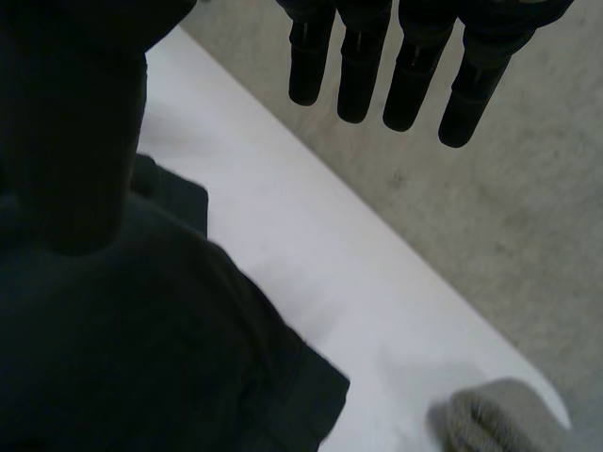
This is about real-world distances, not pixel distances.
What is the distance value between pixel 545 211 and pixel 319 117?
0.417 meters

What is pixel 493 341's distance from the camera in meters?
0.588

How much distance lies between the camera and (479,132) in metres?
0.592

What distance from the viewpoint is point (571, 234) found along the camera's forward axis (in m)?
0.559

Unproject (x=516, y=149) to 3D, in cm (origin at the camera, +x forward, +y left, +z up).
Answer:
(57.1, -33.9, 11.4)

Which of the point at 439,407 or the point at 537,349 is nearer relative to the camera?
the point at 439,407

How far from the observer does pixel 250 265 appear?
37.0 cm

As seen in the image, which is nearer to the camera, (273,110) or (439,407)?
(439,407)

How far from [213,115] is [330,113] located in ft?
0.774

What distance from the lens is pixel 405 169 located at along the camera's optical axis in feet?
2.171

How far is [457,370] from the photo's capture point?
1.489 ft

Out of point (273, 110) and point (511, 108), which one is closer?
point (511, 108)

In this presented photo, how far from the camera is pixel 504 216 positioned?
599mm

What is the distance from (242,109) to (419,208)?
368 millimetres

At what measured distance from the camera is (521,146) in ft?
1.860

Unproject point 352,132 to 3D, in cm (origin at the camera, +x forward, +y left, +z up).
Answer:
(69.6, -10.2, 17.0)

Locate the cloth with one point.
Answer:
(122, 347)

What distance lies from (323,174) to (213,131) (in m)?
0.227
